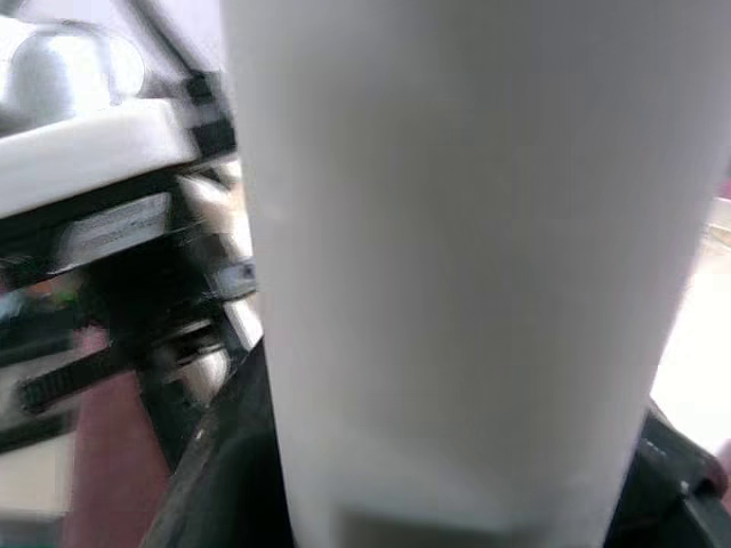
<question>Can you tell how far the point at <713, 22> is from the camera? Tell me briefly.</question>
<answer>0.038 m.</answer>
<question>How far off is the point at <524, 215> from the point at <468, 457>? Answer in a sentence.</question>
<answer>I'd say 0.030 m.</answer>
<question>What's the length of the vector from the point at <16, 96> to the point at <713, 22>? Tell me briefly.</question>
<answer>Estimated: 0.162 m.</answer>
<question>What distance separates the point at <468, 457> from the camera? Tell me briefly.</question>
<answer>0.055 m or so.</answer>
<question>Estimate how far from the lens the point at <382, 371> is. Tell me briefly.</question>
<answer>Roughly 0.051 m.</answer>
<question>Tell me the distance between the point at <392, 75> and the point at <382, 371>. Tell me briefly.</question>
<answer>Roughly 0.030 m.</answer>
